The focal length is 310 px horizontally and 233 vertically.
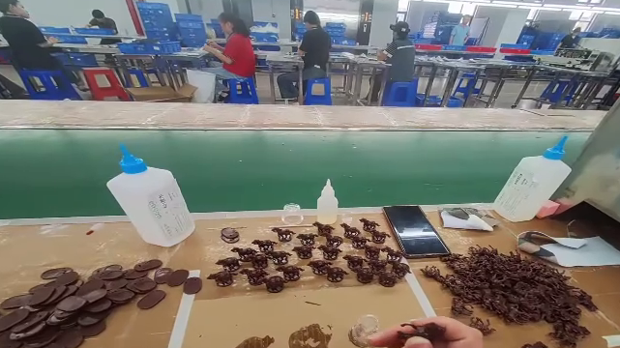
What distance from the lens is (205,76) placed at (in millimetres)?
3692

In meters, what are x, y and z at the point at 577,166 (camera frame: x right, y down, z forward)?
(0.494, -0.020, 0.536)

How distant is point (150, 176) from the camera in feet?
1.418

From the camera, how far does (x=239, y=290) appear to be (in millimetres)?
393

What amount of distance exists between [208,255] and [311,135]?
2.219ft

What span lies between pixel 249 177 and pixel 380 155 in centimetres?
38.3

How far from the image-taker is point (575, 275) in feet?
1.339

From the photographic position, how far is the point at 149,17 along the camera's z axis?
6277 millimetres

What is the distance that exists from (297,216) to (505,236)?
1.222 ft

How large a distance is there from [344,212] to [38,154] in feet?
3.196

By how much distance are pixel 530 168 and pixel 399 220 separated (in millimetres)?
251

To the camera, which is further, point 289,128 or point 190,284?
point 289,128

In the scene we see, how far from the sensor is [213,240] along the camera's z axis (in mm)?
500

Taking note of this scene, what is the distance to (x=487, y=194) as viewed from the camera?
2.265ft

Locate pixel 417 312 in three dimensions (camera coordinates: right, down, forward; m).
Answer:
(0.135, 0.229, 0.342)

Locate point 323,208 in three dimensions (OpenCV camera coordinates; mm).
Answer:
(23, 79, 518)

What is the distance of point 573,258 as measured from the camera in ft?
1.455

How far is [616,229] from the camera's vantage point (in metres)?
0.531

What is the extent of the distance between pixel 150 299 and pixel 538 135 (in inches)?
54.48
